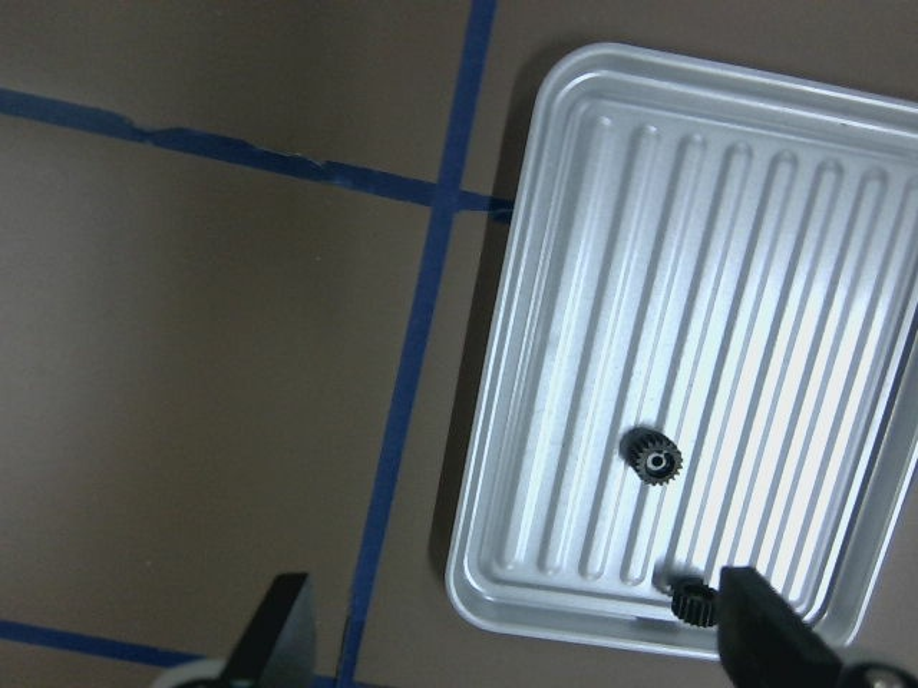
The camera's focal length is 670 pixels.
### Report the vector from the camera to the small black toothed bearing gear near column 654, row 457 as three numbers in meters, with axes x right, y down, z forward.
(0.088, 0.052, 0.303)

